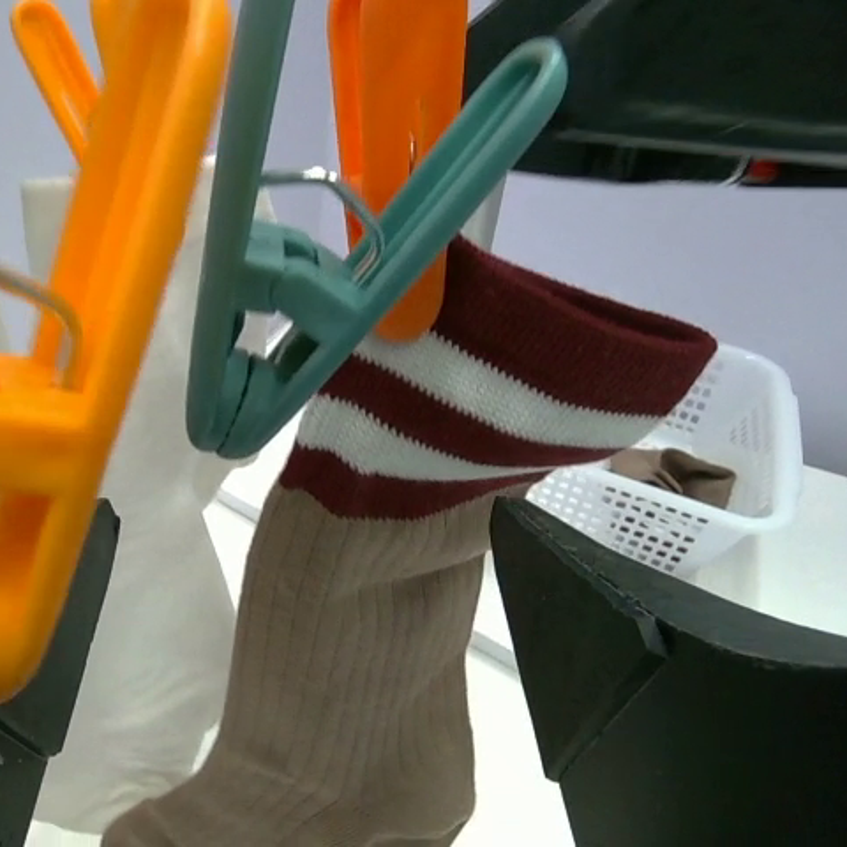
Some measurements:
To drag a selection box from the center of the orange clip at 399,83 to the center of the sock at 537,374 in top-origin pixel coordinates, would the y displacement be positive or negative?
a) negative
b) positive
b)
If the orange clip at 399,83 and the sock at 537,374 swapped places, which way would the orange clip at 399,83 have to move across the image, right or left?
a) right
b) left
a)
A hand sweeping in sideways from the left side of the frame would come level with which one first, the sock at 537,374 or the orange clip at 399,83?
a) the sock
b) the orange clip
b)
